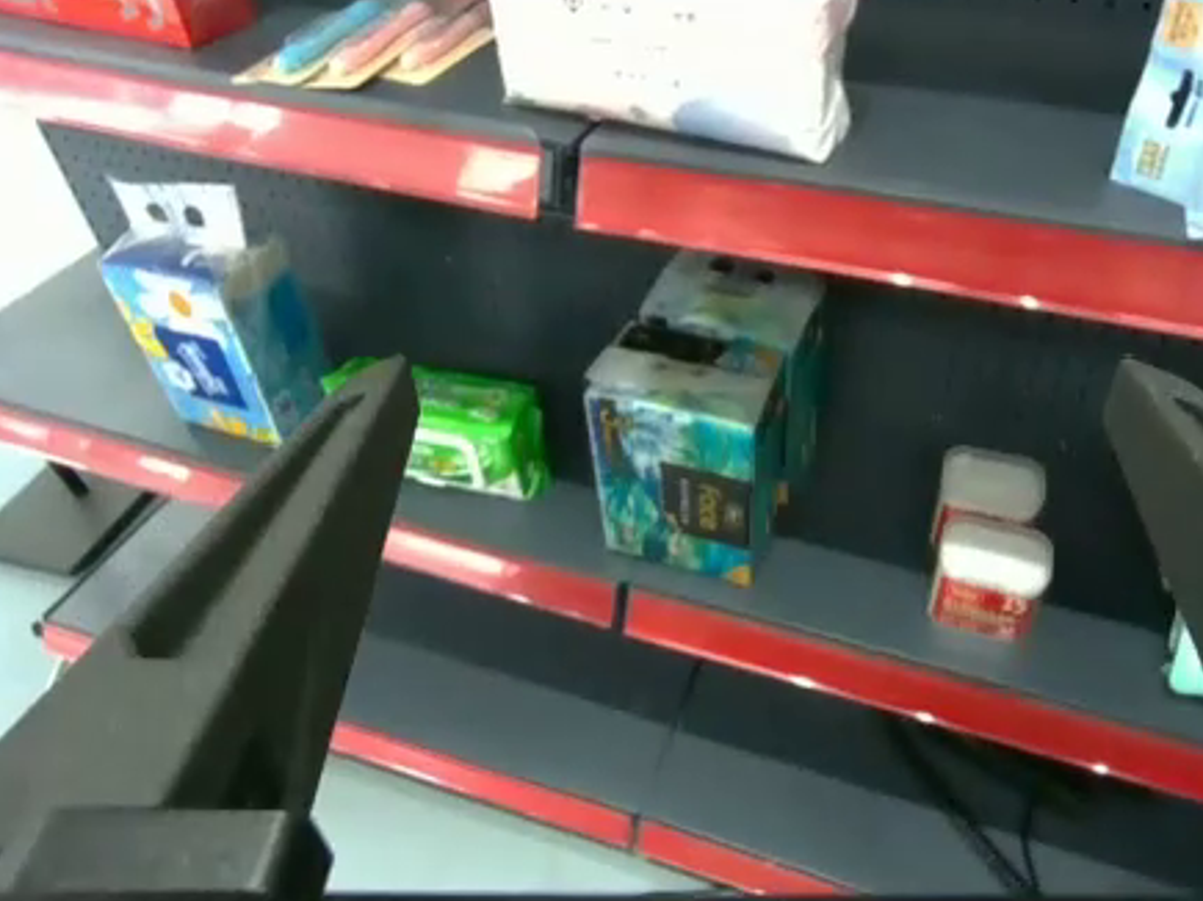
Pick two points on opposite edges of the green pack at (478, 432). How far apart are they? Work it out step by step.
Real size ≈ 9.4 cm
Opposite edges: (469, 488), (487, 379)
Apparent size = √((487 − 469)² + (488 − 379)²) = 110 px
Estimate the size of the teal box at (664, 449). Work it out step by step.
Real size ≈ 14.3 cm
Opposite edges: (589, 439), (778, 466)
Apparent size = √((778 − 589)² + (466 − 439)²) = 191 px
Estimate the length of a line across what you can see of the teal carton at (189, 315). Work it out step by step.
Real size ≈ 15.1 cm
Opposite edges: (136, 342), (286, 267)
Apparent size = √((286 − 136)² + (342 − 267)²) = 168 px
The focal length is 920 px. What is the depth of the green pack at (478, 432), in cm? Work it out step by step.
Distance = focal length × real size / apparent size = 920 × 9.4 / 110 = 78.6 cm
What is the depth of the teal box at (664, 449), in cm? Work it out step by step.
Distance = focal length × real size / apparent size = 920 × 14.3 / 191 = 68.9 cm
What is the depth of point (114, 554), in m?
1.127
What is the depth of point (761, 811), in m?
0.940
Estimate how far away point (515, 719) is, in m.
0.995
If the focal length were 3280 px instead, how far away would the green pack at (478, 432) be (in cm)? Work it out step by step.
Distance = focal length × real size / apparent size = 3280 × 9.4 / 110 = 280.3 cm
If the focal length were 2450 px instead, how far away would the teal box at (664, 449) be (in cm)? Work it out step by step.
Distance = focal length × real size / apparent size = 2450 × 14.3 / 191 = 183.4 cm
